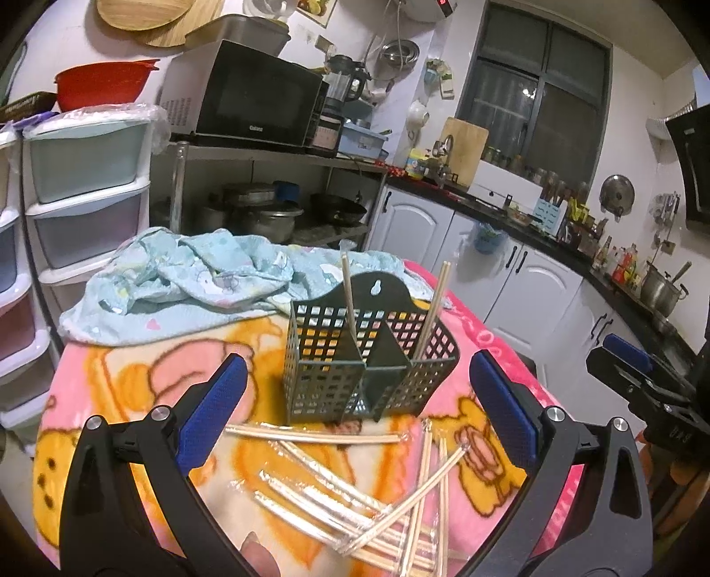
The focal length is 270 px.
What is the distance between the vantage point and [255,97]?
569 millimetres

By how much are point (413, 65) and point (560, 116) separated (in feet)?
3.812

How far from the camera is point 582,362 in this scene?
81.4 cm

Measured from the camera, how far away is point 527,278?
1.244m

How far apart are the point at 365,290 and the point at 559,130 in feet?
7.111

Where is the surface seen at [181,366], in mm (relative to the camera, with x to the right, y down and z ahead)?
(-214, 103, 278)

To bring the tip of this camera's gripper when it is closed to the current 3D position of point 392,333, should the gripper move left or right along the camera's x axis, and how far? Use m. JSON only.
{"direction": "right", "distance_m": 0.042}

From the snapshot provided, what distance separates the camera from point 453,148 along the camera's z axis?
5.518 ft

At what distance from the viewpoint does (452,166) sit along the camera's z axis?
172.5cm

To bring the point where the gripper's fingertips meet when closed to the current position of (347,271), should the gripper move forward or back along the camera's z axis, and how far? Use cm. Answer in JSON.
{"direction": "forward", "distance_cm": 11.8}

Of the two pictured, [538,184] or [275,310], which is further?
[538,184]

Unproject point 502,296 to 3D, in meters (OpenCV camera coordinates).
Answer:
(0.814, 0.071, 1.342)

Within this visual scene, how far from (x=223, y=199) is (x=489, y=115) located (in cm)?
198.3

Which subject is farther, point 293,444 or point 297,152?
point 297,152

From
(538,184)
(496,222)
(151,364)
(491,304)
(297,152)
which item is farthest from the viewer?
(538,184)

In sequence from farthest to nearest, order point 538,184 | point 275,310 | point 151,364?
1. point 538,184
2. point 275,310
3. point 151,364

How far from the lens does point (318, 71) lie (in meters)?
0.726

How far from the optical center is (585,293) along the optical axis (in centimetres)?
101.6

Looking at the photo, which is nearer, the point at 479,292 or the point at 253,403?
the point at 253,403

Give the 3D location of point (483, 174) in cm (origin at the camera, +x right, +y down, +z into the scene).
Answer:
(91.2, -76.7, 167.2)

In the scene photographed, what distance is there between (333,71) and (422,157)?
3.624 feet

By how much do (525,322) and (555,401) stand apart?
1077 millimetres

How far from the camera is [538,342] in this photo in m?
1.300

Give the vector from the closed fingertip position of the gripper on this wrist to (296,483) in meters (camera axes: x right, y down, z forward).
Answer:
(-0.055, 0.156, 0.075)

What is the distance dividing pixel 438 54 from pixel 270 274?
207.7 centimetres

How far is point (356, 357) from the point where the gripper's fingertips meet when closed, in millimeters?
132

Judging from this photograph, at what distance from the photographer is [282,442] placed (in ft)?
0.789
